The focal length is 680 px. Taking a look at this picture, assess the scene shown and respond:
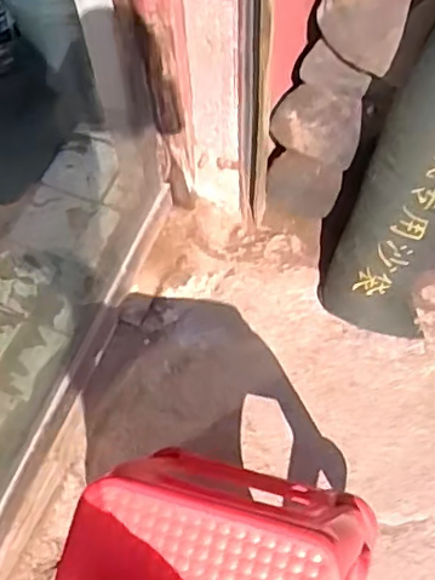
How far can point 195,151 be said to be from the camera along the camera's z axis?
122.5 cm

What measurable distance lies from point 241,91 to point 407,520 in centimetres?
75.2

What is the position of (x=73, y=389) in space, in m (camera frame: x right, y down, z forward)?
(-0.244, 0.169, 1.128)

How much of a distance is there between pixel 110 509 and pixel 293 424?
0.618 metres

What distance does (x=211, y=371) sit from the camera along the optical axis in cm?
123.0

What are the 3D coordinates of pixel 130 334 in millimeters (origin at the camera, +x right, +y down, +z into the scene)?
(-160, 83, 1235)

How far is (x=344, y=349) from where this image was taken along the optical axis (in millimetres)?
1254

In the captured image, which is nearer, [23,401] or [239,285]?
[23,401]

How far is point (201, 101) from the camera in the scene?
44.21 inches

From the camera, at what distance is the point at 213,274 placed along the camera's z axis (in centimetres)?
130.9

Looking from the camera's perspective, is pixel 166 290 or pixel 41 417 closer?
pixel 41 417

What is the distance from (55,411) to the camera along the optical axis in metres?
1.097

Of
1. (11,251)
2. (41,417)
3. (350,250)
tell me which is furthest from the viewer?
(11,251)

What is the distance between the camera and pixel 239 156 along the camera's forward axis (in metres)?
1.228

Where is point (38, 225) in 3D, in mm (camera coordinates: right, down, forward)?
(-360, -126, 1371)

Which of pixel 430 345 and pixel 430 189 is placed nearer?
pixel 430 189

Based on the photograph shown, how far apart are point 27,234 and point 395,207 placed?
0.710 meters

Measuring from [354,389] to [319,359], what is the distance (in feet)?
0.277

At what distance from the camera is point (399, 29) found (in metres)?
1.213

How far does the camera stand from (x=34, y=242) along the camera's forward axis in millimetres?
1357

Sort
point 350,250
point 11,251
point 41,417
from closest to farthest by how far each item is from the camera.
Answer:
point 41,417 → point 350,250 → point 11,251

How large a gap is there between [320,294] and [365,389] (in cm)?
19.3

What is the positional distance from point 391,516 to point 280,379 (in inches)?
12.03
